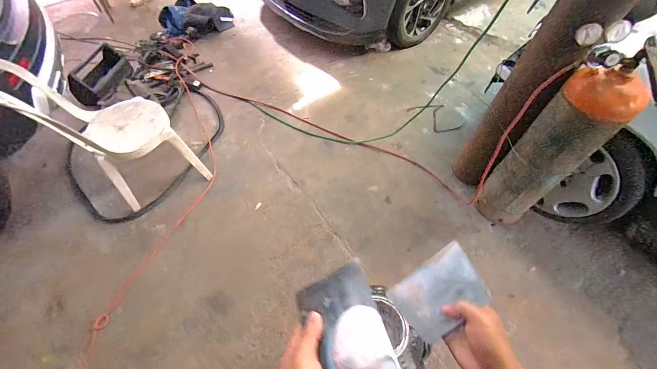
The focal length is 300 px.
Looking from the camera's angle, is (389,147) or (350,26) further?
(350,26)

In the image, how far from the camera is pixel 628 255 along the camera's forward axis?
58.13 inches

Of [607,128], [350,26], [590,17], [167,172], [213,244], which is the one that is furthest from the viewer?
[350,26]

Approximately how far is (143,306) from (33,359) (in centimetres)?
51.4

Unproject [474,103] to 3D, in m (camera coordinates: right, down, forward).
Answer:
(1.250, -0.693, 2.541)

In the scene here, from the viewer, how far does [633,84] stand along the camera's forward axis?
103.2 centimetres

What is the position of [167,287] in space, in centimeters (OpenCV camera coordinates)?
(-79.2, 50.5, 145.4)

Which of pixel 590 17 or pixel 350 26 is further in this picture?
pixel 350 26

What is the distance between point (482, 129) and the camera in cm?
174.1

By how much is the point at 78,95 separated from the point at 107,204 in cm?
109.1

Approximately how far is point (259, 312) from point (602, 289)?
1.90m

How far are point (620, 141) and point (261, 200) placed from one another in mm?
1742

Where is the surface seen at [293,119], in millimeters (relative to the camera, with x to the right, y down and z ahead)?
(-261, -486, 2206)

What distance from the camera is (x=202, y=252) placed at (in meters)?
1.62

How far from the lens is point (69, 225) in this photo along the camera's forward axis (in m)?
1.65

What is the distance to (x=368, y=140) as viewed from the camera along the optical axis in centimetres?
211.4

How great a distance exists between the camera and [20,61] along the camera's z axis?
4.808ft

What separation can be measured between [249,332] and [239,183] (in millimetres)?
857

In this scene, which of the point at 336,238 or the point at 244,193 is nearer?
the point at 336,238

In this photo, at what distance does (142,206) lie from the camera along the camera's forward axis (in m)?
1.74

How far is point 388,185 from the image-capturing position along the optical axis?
1.79 m

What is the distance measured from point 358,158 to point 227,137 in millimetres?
919

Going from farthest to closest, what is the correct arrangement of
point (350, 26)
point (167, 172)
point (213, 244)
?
point (350, 26)
point (167, 172)
point (213, 244)
